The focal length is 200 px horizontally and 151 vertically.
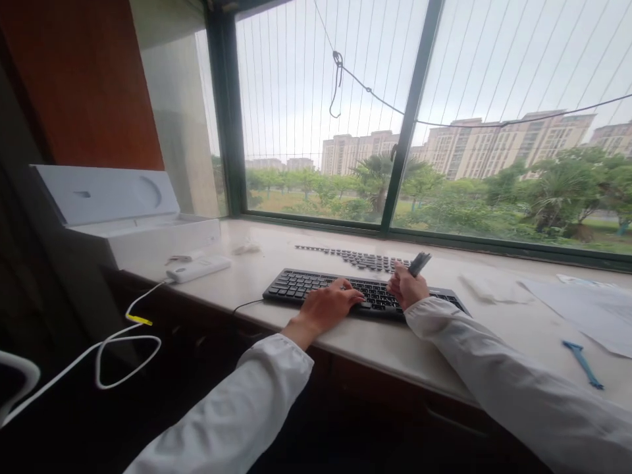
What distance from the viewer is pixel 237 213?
1.292 metres

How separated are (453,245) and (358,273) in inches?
22.55

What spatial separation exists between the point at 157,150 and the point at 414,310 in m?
1.044

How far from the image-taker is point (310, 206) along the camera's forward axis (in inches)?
256.61

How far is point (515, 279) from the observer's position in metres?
0.590

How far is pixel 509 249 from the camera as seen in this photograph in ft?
2.679

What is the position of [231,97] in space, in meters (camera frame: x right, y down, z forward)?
(-0.425, -0.931, 1.027)

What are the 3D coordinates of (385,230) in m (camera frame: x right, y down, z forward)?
(0.323, -0.038, 0.940)

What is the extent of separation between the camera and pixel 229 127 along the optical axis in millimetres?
1088

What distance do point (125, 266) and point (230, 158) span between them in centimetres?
91.7

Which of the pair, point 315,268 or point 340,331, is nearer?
point 340,331

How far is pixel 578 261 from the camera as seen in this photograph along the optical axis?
2.420ft

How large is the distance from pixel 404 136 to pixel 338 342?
0.934m

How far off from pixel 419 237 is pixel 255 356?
894mm

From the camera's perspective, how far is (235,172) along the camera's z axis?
120.9cm

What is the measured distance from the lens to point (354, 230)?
3.204 feet

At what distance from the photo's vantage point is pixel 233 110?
41.70 inches

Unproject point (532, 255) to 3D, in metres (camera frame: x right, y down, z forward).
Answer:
(0.826, 0.093, 0.768)

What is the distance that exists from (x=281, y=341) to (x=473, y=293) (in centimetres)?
49.2
